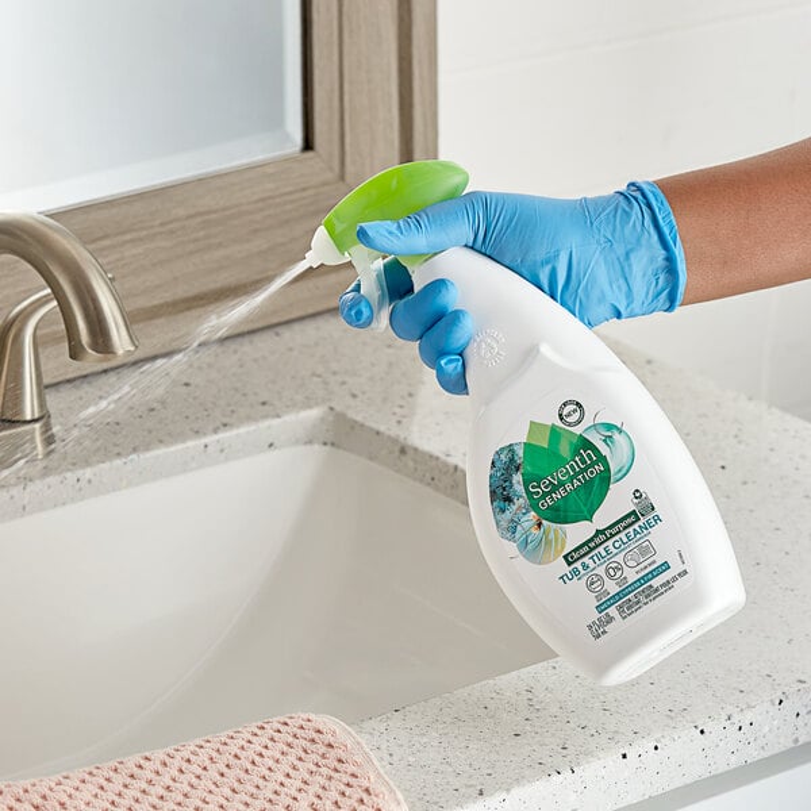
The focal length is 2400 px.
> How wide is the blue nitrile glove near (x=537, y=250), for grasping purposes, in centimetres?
That'd be about 10.1 cm.
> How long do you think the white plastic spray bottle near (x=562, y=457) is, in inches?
Somewhere around 10.1 in.
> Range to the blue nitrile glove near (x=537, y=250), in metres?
It's 1.209 m away.
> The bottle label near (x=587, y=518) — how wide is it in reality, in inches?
Best guess: 3.0 in.
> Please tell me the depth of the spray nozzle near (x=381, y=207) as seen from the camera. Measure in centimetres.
Approximately 115.7 cm.
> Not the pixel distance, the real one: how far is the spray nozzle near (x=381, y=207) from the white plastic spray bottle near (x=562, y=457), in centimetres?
~15.5 cm
